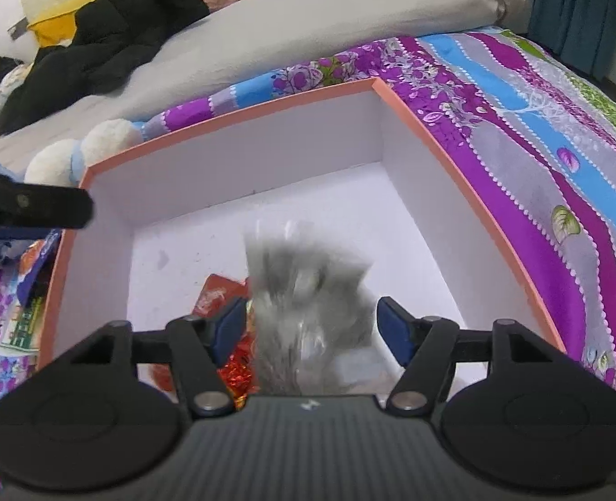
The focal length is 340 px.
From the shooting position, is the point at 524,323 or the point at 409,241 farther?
the point at 409,241

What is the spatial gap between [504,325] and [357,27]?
24.24 inches

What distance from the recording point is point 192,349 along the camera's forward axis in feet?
0.26

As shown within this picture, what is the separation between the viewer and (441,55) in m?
0.53

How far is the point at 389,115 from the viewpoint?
30.3cm

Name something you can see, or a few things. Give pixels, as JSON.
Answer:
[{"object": "silver packet", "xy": [306, 300]}, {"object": "red packet", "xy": [220, 294]}]

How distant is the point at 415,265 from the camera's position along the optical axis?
31.2 centimetres

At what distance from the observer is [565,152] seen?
358mm

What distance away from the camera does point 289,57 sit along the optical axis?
50.3 centimetres

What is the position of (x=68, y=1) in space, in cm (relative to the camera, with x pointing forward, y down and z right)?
(100.6, -121.4, -122.3)

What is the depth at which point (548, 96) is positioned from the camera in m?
0.43

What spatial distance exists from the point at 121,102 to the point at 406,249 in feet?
1.86

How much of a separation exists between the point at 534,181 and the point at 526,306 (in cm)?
21.1

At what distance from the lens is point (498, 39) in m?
0.56

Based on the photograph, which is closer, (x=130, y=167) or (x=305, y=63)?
(x=130, y=167)

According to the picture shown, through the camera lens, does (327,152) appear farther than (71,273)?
Yes

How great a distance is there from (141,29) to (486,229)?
86.4 centimetres

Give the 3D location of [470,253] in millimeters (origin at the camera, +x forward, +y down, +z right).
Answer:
(231, 4, 120)
